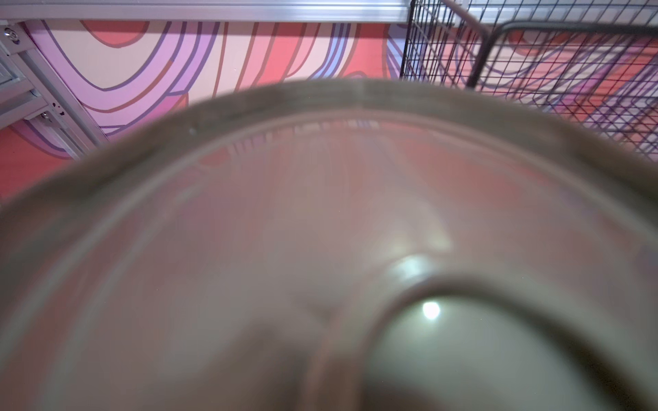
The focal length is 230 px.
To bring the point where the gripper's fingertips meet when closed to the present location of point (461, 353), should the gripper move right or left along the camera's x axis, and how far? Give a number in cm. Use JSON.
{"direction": "right", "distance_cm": 6.3}

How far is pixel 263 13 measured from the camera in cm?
21.4

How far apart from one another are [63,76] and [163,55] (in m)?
0.147

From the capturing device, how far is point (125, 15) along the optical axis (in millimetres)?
228

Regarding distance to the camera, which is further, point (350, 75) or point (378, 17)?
point (350, 75)

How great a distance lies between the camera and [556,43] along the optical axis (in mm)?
238

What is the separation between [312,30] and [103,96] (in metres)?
0.302

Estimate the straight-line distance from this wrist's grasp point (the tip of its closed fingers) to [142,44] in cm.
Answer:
35.9

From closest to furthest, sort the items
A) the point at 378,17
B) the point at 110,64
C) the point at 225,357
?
the point at 225,357
the point at 378,17
the point at 110,64

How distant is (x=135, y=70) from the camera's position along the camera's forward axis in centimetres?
28.9

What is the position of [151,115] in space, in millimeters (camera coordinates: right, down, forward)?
(-259, -116, 330)

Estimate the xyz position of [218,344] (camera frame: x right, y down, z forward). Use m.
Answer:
(-0.041, 0.049, 0.084)

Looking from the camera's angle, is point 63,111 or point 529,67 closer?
point 529,67

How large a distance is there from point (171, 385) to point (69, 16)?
0.356 meters

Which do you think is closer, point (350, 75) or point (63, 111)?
point (350, 75)

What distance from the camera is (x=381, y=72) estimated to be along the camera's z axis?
27.1 cm

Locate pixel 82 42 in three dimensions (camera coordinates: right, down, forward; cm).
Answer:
(-29.3, -17.4, 27.0)

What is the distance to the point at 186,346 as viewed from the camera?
9.7 cm

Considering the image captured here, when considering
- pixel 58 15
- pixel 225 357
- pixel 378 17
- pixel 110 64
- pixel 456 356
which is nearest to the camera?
pixel 456 356

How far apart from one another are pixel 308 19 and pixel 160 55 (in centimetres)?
19.3

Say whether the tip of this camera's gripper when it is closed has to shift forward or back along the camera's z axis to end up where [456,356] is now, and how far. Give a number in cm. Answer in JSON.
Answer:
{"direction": "back", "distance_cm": 2.3}

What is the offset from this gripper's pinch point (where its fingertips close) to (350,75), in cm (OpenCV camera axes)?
(2.4, -19.3, 18.2)

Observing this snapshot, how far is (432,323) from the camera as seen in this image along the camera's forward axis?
0.394 ft

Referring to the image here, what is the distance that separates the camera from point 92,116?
335mm

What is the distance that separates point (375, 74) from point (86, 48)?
34.6 centimetres

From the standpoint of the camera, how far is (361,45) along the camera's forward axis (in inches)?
10.01

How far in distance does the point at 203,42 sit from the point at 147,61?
0.080 metres
